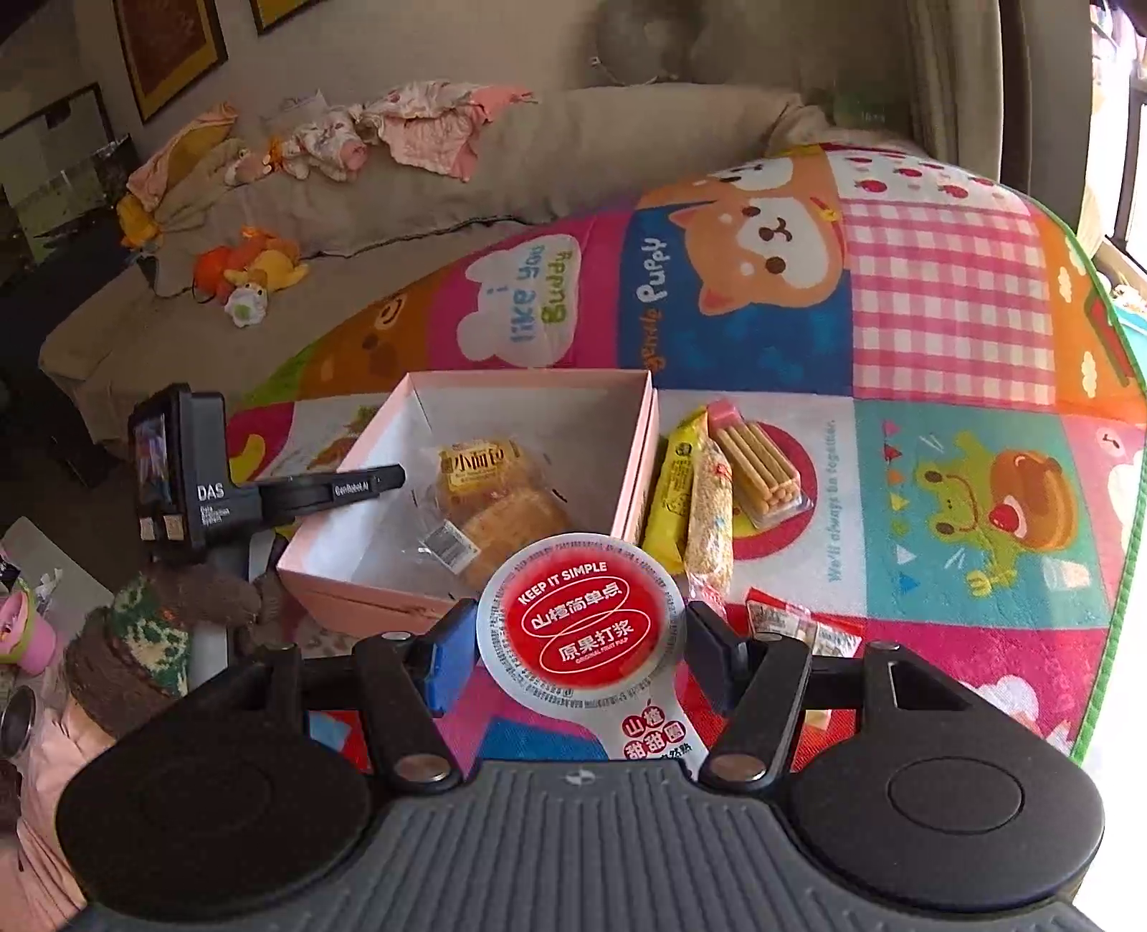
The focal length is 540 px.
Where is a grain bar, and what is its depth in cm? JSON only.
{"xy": [710, 517], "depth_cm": 31.6}
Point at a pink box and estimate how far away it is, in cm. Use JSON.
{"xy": [646, 424], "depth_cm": 35.0}
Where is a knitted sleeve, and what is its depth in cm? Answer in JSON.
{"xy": [144, 631], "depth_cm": 20.5}
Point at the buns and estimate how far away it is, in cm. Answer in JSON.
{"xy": [495, 495], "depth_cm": 35.4}
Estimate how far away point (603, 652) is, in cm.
12.0
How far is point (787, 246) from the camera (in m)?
0.39
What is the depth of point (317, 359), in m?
0.58
